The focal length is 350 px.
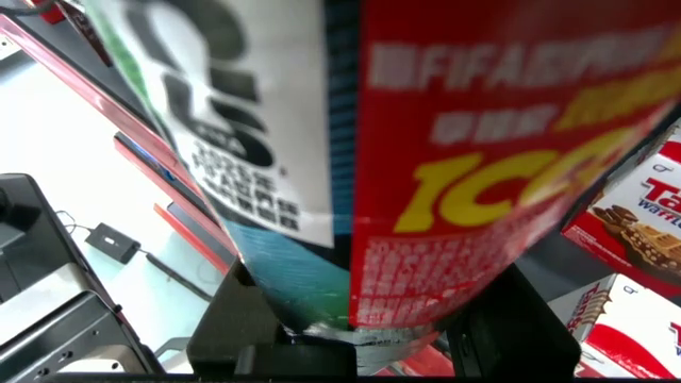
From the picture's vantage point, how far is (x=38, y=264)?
1.265 feet

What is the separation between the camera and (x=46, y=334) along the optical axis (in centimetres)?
34.8

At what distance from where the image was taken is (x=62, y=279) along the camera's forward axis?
37.5cm

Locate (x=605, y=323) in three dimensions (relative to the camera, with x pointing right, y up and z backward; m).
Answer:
(0.113, -0.056, -0.144)

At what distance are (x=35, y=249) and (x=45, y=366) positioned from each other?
13.4 cm

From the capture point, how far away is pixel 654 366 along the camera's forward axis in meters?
0.135

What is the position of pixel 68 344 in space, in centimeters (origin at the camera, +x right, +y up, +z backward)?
(-27.7, -15.7, -35.2)

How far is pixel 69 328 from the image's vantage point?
35.7cm

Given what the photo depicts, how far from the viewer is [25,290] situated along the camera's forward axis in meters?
0.367

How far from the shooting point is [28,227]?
16.13 inches

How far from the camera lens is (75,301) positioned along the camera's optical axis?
1.196 ft

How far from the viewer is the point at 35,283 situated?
1.222 ft

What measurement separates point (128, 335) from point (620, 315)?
421mm

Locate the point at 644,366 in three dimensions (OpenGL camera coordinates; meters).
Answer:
(0.121, -0.069, -0.136)
